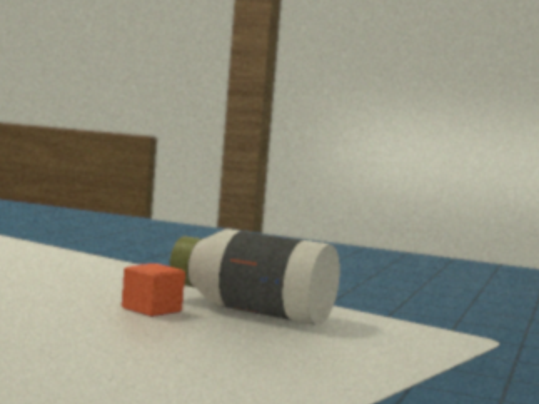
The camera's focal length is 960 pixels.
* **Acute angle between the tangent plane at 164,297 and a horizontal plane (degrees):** 90°
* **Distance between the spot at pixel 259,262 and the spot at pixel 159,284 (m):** 0.057 m
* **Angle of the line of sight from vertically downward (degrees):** 84°
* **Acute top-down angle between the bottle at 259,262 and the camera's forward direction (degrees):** 65°
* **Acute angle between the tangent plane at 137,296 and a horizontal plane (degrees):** 90°
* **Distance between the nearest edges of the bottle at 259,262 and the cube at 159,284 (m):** 0.013 m
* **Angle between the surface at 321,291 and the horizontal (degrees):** 90°
